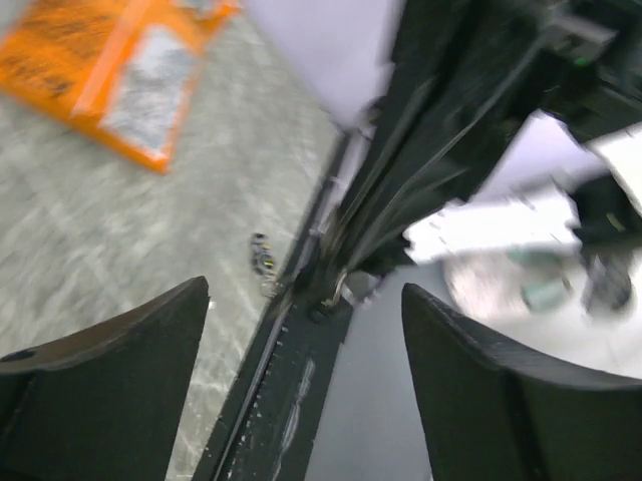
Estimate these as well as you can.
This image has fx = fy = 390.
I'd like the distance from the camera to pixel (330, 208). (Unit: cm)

67.1 centimeters

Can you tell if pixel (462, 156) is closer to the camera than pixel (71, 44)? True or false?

true

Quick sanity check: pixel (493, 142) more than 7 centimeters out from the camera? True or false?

true

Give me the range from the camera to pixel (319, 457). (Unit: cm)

53.2 centimeters

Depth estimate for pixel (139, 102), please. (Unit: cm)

40.7 centimeters

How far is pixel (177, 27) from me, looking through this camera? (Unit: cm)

45.2 centimeters

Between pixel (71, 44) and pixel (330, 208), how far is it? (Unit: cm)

41.7 centimeters

